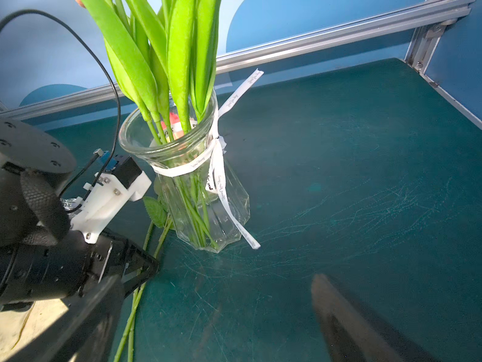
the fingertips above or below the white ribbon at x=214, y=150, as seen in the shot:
below
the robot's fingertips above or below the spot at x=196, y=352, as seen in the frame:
above
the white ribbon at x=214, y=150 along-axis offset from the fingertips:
13.3cm
